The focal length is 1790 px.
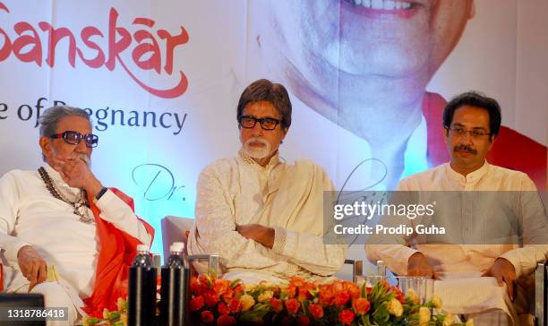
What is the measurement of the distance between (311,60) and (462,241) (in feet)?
4.88

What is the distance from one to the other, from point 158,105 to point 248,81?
585 millimetres

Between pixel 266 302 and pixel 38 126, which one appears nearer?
pixel 266 302

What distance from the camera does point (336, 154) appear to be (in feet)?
37.0

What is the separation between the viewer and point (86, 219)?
33.9 feet

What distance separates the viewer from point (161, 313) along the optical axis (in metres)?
5.64

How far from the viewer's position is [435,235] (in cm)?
1118

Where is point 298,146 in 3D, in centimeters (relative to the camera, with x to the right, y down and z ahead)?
(15, -10, 1113)

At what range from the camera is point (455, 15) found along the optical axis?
11574 millimetres

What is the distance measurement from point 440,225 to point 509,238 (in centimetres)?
44

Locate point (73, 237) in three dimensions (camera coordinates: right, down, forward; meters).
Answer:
(-1.15, 0.43, 10.25)

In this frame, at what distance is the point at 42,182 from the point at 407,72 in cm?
256

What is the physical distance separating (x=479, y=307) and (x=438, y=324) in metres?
3.96

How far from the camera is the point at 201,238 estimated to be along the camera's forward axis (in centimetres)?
1038

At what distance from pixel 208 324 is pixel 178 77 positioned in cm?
492

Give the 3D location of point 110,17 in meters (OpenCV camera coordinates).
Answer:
(-0.99, -0.88, 10.85)

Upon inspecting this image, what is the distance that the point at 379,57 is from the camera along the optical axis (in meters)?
11.4

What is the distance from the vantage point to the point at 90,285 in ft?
33.5

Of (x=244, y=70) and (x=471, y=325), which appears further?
(x=244, y=70)

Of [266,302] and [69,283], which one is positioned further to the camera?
[69,283]

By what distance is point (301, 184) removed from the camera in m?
10.8
